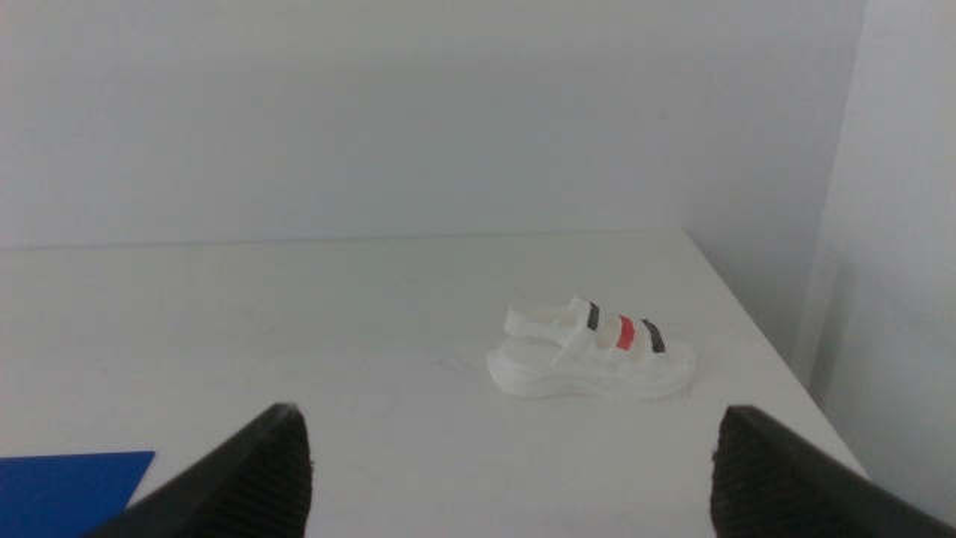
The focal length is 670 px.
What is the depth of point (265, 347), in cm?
48.1
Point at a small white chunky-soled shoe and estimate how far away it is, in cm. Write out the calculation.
Position in the image: (572, 351)
Endpoints: (501, 346), (690, 349)
Apparent size = √((690 - 501)² + (349 - 346)²) = 189 px
Real size ≈ 12.6 cm
Depth = focal length · real size / apparent size = 670 · 12.6 / 189 = 44.7 cm
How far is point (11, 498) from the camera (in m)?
0.354
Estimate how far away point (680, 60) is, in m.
0.606
